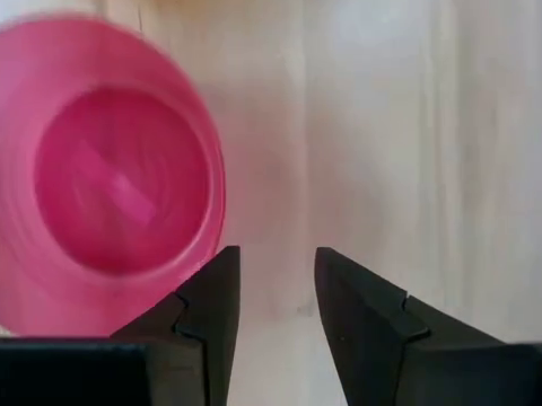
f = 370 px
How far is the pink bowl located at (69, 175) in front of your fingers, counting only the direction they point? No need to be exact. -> Looks like 0.07 m.
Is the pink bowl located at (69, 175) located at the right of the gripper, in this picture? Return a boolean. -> false
